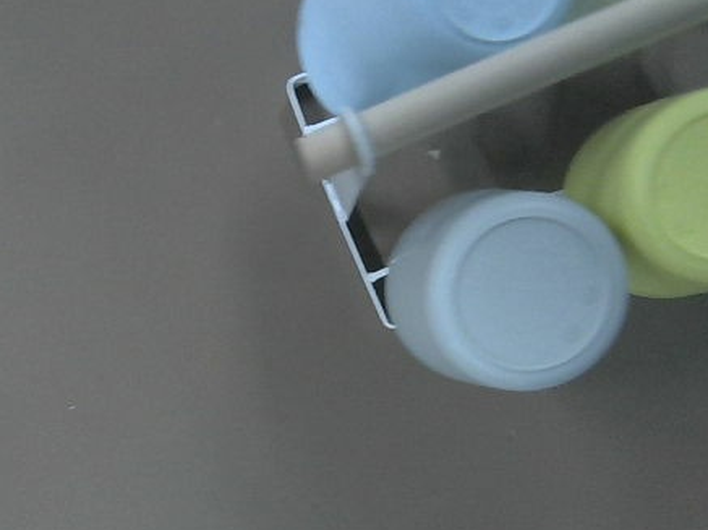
Seen from the camera, the surface at (703, 488) lies at a depth of 37.8 centimeters.
The distance of the surface at (703, 488) from the surface at (436, 401) is about 13.6 centimeters.
Seen from the camera, the surface at (102, 15) lies at a depth of 37.5 centimeters.
A string stretched from the surface at (349, 36) to the surface at (660, 446) would measure 25.7 centimeters.
The depth of the surface at (660, 446) exceeds that of the surface at (349, 36) by 12.7 centimeters.
The distance from the surface at (135, 221) to the surface at (177, 376) is 8.1 centimeters.
